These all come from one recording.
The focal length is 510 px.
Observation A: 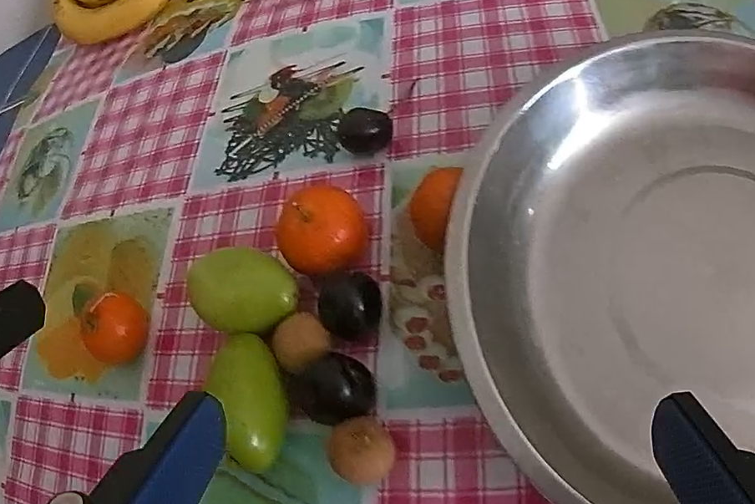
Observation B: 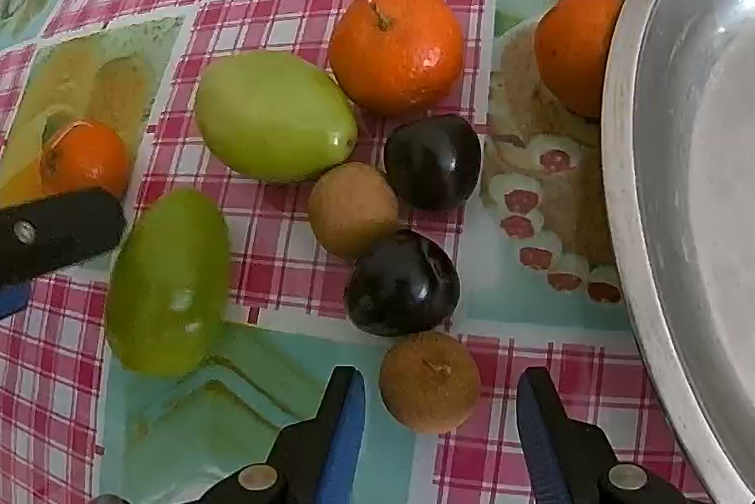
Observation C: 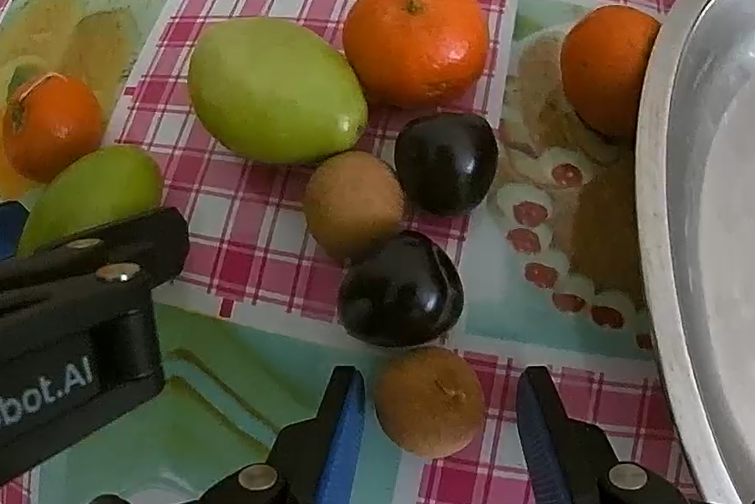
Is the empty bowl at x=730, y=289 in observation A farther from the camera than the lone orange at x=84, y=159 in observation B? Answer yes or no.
Yes
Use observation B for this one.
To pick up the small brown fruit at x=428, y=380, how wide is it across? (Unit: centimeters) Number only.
2.5
